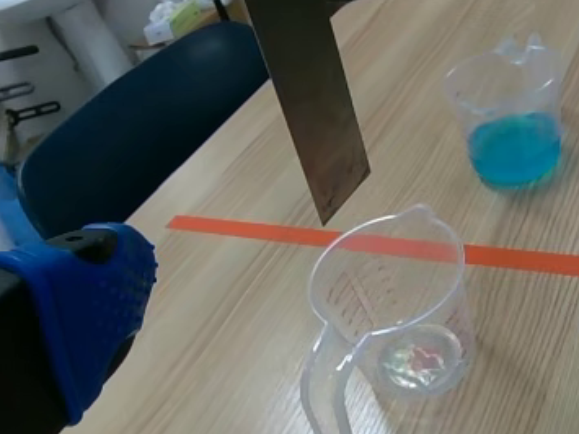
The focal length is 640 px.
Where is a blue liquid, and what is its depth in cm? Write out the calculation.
Position in the image: (512, 150)
Edge pixels: (470, 158), (560, 144)
Size in pixels = √((560 − 470)² + (158 − 144)²) = 91 px
Actual size ≈ 7.2 cm
Distance from the camera = focal length × actual size ÷ size in pixels = 640 × 7.2 ÷ 91 = 50.6 cm
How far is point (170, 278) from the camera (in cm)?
58.0
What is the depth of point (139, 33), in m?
2.530
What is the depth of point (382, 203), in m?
0.570
